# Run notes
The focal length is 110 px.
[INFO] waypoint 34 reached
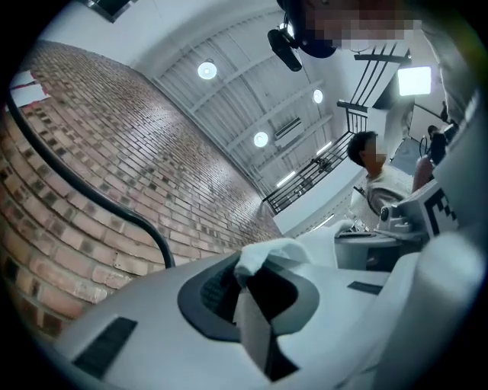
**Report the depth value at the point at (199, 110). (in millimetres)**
3203 mm.

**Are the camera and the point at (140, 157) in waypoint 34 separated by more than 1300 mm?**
No.

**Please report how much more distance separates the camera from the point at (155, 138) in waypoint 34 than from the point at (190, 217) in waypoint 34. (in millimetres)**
168 mm.

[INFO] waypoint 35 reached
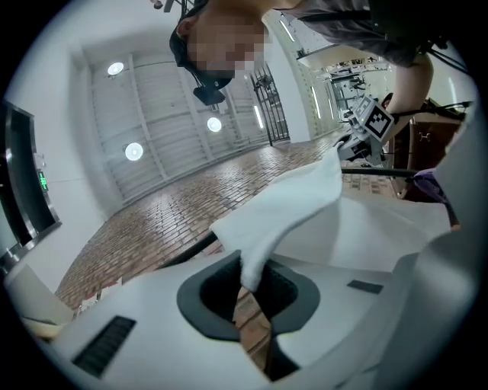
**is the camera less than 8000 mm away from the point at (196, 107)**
Yes.

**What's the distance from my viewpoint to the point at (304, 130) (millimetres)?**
2771 mm.

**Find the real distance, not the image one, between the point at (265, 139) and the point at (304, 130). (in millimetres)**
3248 mm.

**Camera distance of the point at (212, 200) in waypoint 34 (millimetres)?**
1056 mm.

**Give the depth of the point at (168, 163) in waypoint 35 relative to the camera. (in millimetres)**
3526 mm.

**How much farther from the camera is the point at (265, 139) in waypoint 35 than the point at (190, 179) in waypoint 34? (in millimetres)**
4847 mm.

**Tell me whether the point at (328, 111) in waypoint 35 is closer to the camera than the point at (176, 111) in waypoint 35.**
No.

